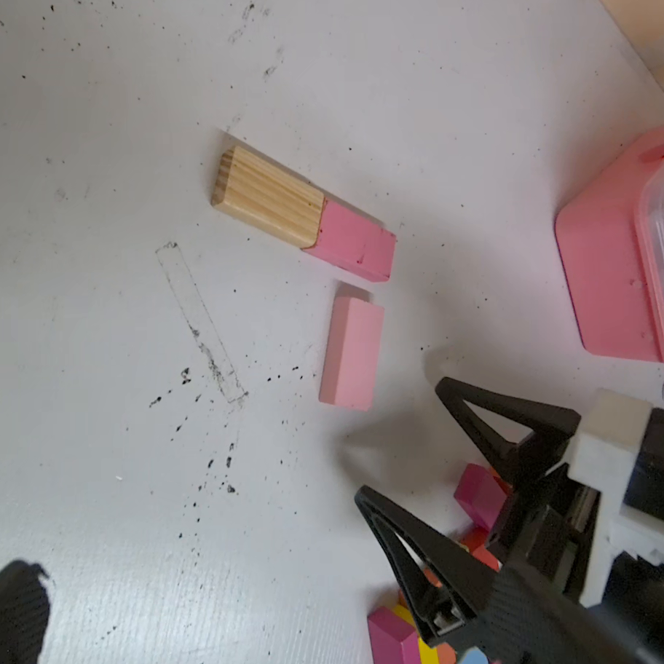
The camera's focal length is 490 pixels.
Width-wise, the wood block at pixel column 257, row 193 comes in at 33 millimeters.
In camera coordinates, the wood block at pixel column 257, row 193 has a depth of 249 millimeters.
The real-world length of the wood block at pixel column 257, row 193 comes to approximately 62 millimeters.
